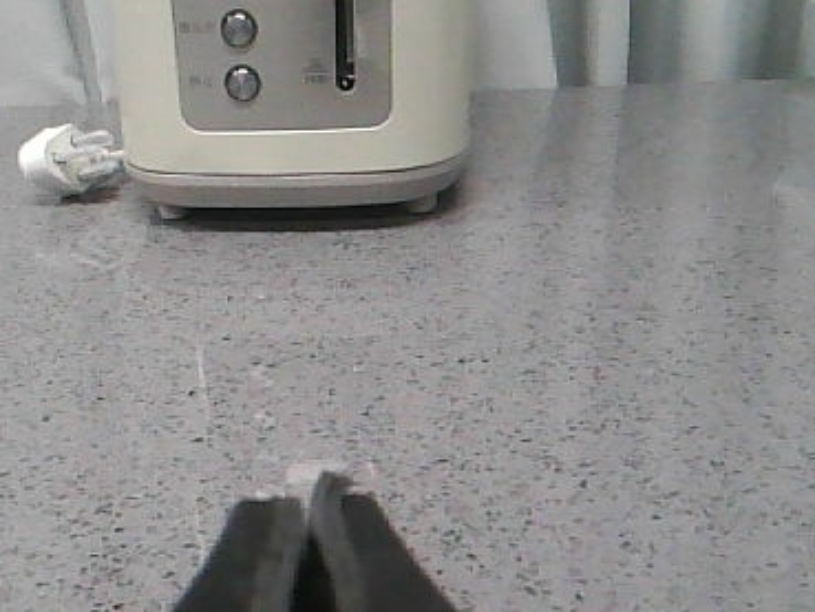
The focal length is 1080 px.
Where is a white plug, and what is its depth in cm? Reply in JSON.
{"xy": [62, 164], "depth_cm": 49.0}
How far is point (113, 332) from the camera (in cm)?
37.1
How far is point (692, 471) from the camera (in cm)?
27.3
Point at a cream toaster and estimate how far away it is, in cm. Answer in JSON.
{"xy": [294, 12], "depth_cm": 40.7}
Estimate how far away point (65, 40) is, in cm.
67.4
